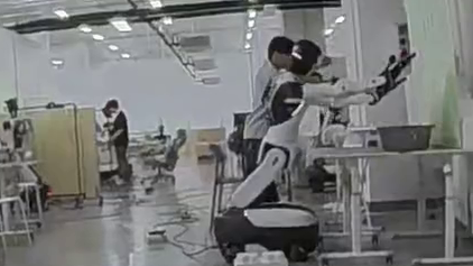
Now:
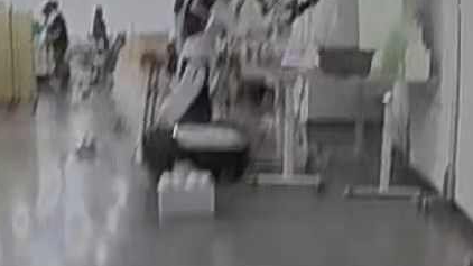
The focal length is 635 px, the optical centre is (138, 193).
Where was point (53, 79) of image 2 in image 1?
[116, 175]
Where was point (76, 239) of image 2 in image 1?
out of view
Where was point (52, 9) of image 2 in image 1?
[112, 108]
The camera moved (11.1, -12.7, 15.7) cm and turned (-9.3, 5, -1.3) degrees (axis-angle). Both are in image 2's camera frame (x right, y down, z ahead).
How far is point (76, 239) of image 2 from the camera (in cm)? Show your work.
Match in image 1: out of view, so can't triangulate
Depth by eye ≈ 322.5 cm
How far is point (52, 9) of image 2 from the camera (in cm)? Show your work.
Match in image 1: (112, 108)
Lens distortion: too large to triangulate
Depth by eye ≈ 671.6 cm
